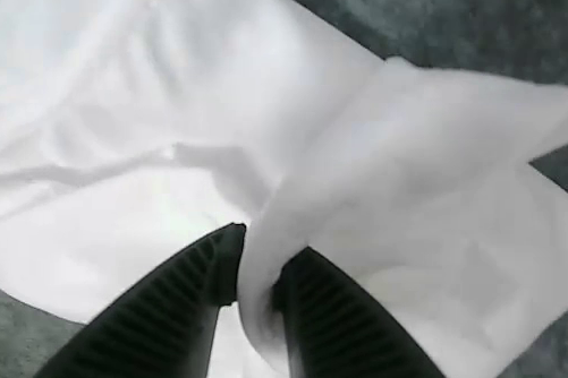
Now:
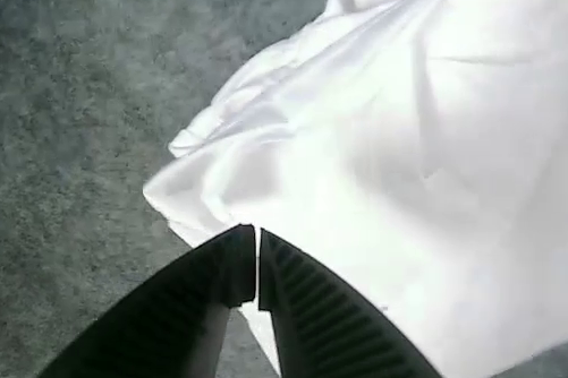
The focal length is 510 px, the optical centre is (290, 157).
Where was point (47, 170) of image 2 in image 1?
out of view
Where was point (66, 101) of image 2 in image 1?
out of view
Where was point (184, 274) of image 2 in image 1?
on the gripper
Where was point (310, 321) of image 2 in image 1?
on the gripper
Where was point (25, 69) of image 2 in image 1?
out of view
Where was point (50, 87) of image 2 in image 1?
out of view
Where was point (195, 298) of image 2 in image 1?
on the gripper
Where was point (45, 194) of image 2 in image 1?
out of view
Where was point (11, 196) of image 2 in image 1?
out of view
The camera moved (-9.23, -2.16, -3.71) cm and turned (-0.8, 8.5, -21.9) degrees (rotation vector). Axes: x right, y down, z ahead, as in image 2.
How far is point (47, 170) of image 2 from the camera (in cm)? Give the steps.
Same point in image 1: out of view, so can't triangulate
Estimated depth ≈ 19.6 cm
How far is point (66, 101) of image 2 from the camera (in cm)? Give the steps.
Same point in image 1: out of view, so can't triangulate
Estimated depth ≈ 18.7 cm
